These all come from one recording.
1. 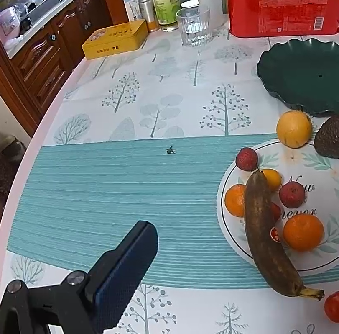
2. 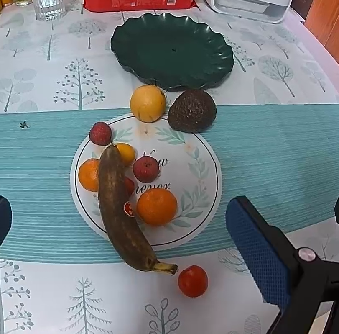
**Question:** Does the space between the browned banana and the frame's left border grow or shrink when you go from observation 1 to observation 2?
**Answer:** shrink

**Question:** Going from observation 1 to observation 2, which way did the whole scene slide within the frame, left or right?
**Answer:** left

